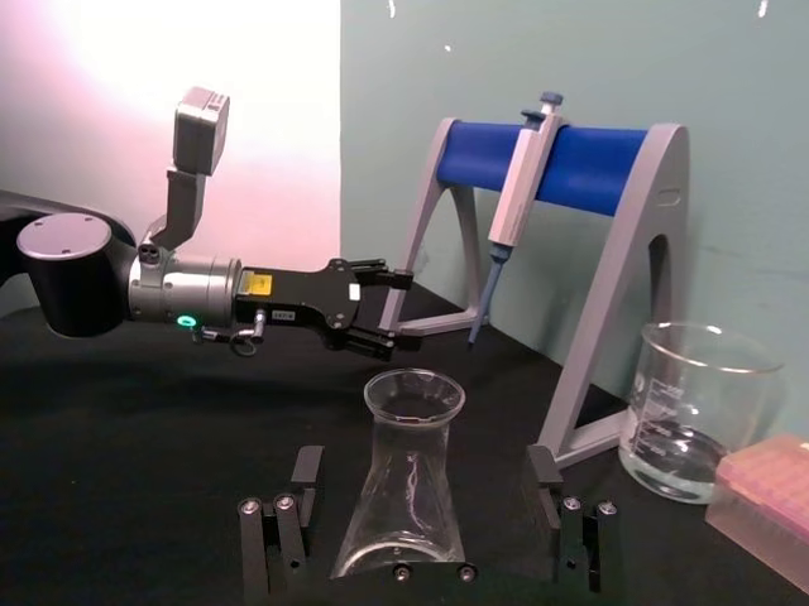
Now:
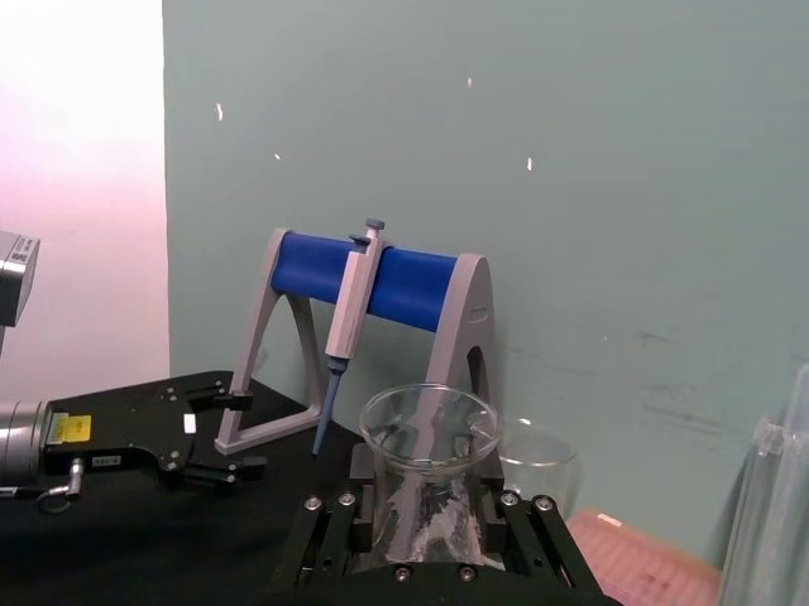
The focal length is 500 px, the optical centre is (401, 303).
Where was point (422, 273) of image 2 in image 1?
[604, 151]
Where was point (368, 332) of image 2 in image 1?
[533, 230]
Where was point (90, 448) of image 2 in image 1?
[270, 301]
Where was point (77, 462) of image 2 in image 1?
[260, 312]
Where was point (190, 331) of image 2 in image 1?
[358, 236]
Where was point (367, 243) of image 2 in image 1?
[541, 119]
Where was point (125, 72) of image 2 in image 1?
out of view
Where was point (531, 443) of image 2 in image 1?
[719, 353]
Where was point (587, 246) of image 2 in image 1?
out of view
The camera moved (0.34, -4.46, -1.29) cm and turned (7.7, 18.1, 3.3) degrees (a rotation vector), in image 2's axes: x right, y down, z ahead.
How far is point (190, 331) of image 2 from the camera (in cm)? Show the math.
Same point in image 1: (358, 236)
Lens distortion: small
Corrected for the turn = (358, 236) rotated by (-7.7, -18.1, -3.3) degrees = (187, 309)
Shift in y = 309 − 331 = -22 px
Pixels from centre = 309 − 303 = 6 px
Depth = (focal length × move down − pixels from centre × move ahead) / shift = (500 × (-4.46) − 6 × (-1.29)) / (-22) = (-2230 − (-7.74)) / (-22) = -2222.26 / (-22) = 101.0 cm
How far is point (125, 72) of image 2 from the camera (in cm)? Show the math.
Same point in image 1: out of view, so can't triangulate
Estimated depth ≈ 92.3 cm
